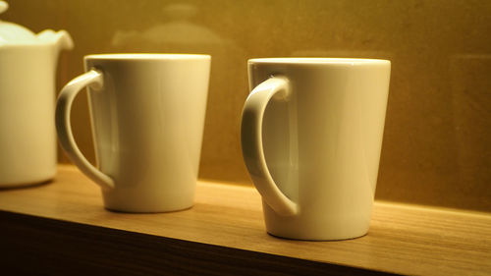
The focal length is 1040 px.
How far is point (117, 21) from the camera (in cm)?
84.8
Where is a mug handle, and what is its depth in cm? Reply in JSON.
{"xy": [256, 142], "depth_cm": 60.3}
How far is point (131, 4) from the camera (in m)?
0.836
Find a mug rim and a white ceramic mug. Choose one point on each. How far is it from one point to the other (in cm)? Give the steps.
Mug rim: pixel (318, 60), depth ≈ 66.6 cm
White ceramic mug: pixel (315, 142), depth ≈ 62.2 cm
Offset across the image ≈ 5.3 cm
Depth offset = 66.6 − 62.2 = 4.4 cm
Total distance = √(offset across the image² + depth offset²) = √(5.3² + 4.4²) = 6.9 cm
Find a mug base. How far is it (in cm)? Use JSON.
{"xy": [318, 237], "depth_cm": 63.4}
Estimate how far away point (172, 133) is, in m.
0.706
